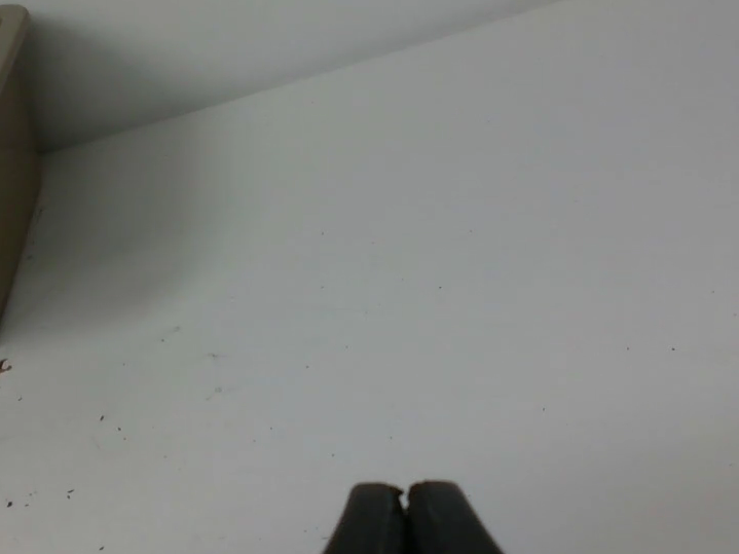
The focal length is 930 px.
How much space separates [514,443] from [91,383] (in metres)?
0.18

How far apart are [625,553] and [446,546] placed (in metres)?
0.19

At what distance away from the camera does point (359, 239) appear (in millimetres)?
423

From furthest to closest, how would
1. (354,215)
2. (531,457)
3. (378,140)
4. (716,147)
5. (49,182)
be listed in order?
(49,182) > (378,140) > (354,215) > (716,147) > (531,457)

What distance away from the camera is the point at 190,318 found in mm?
408

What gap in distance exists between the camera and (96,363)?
0.40 meters

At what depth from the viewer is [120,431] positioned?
361 mm

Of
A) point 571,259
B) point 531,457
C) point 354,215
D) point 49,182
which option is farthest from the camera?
point 49,182

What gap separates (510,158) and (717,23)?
15.2cm

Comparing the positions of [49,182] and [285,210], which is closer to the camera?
[285,210]

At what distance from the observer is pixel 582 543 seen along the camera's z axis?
27.3cm

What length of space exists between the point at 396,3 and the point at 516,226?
21.7 centimetres

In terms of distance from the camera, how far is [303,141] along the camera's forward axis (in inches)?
20.07

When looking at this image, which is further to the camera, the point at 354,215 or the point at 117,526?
the point at 354,215

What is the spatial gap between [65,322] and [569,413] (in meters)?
0.24

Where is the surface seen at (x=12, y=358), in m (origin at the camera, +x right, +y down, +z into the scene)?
(-0.159, 0.036, 0.416)

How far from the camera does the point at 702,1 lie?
1.715ft

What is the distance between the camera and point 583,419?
309mm

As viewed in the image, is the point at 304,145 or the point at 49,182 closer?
the point at 304,145

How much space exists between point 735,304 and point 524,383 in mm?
81

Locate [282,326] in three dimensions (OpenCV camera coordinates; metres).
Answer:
(-0.036, 0.021, 0.387)

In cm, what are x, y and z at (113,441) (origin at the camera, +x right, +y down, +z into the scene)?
(-9.9, 6.3, 35.8)

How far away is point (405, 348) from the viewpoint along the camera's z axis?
35.8cm
